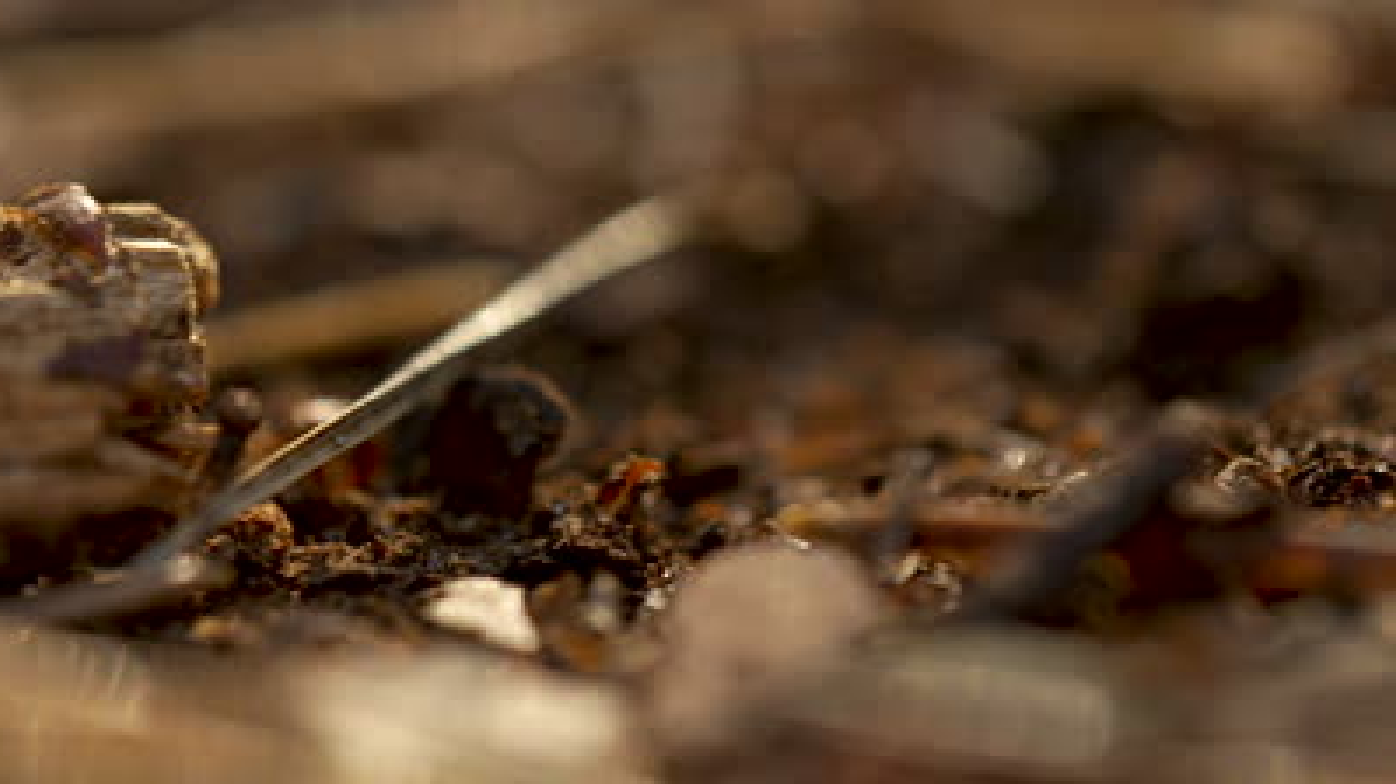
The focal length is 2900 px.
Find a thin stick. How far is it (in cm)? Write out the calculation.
Pixel: (442, 365)
Edges: (134, 561), (673, 204)
Size in the image = √((673 − 134)² + (561 − 204)²) = 647 px
True size ≈ 2.8 cm
Depth = focal length × true size / size in the image = 2900 × 2.8 / 647 = 12.6 cm
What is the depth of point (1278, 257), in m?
0.155
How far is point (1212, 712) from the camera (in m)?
0.086
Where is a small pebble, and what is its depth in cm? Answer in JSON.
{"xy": [484, 614], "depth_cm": 9.8}
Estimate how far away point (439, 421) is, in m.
0.118
